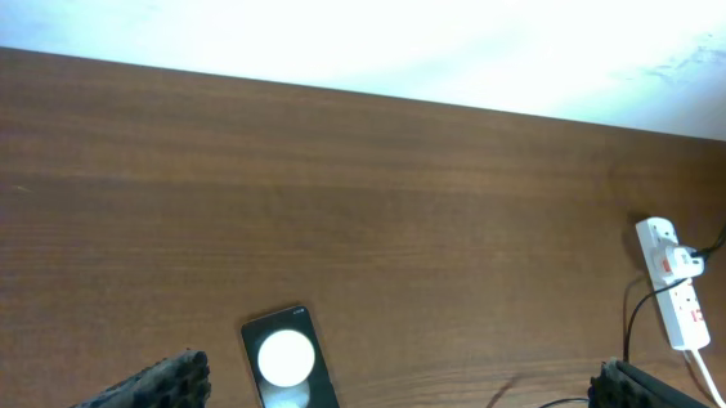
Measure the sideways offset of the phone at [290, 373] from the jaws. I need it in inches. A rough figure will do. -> I'd say 5 in left.
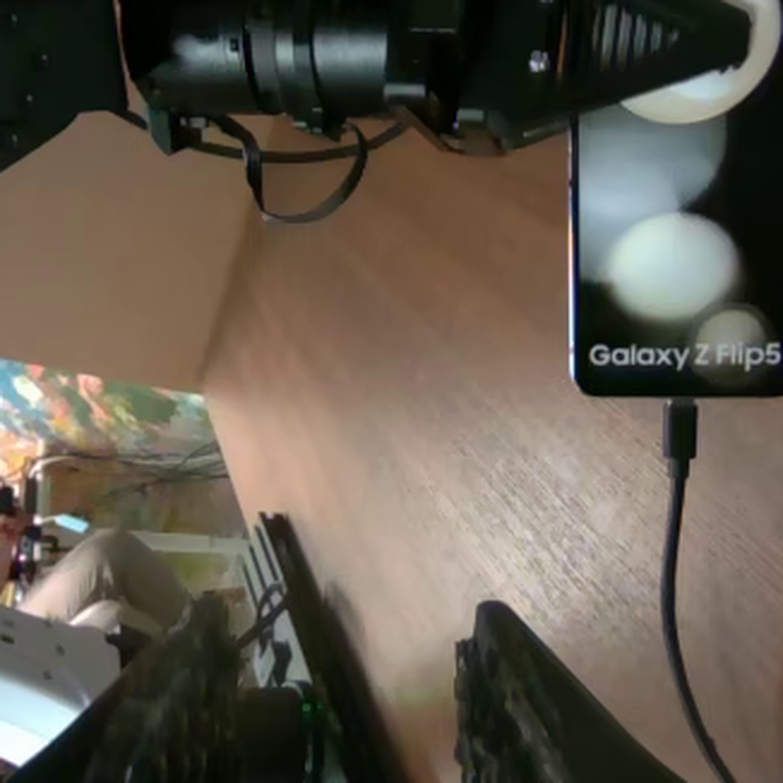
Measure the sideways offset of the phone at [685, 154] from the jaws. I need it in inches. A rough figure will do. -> I'd say 4 in right.
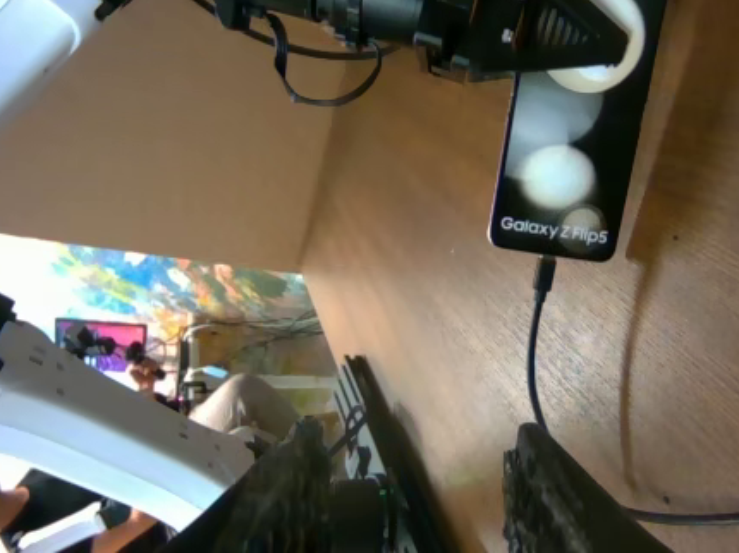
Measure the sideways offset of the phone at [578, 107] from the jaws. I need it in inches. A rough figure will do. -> I'd say 3 in right.
